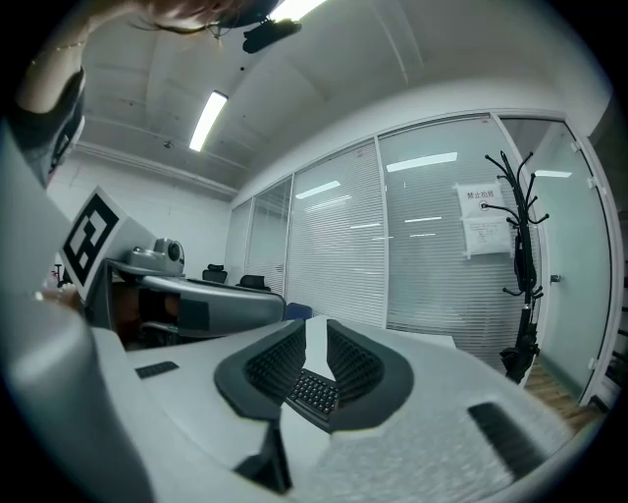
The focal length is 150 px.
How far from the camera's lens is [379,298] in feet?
3.224

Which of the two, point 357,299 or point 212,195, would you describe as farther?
point 212,195

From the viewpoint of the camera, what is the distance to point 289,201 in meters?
1.822

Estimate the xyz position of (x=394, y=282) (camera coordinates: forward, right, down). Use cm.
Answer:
(94.0, 56.1, 26.6)

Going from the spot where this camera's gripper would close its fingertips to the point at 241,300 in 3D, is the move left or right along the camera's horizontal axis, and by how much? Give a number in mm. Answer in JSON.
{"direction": "left", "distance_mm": 39}

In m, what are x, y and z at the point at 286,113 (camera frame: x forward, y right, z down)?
(2.122, -0.523, -2.375)

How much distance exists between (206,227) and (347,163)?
327.6 cm

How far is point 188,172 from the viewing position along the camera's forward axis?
7.454 ft

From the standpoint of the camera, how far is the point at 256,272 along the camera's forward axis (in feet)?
6.876

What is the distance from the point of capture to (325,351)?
62.4 centimetres

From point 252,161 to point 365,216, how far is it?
10.586 ft

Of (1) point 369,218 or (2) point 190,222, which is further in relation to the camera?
(2) point 190,222

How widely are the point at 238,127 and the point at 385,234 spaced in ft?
11.001

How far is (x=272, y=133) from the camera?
255.0 cm

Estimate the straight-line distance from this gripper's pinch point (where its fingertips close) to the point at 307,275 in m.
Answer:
1.364

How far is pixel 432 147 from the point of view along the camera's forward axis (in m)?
0.844

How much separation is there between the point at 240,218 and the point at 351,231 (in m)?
2.496

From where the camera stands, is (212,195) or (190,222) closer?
(190,222)

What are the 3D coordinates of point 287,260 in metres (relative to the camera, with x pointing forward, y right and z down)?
(1.669, -0.310, 0.187)

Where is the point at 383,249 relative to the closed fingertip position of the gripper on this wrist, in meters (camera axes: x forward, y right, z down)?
(0.921, 0.510, -0.020)

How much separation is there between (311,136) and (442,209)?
187.6 cm

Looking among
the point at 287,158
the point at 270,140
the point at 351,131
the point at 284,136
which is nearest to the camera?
the point at 351,131

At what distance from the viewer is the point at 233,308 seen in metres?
0.079

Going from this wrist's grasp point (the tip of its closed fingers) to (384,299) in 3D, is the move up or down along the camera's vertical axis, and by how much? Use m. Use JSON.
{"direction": "down", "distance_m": 0.333}

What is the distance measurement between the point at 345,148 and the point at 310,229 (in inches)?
36.91

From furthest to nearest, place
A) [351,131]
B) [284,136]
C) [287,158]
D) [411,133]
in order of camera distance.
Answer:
[284,136]
[287,158]
[351,131]
[411,133]

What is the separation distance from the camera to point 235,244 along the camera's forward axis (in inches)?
109.97
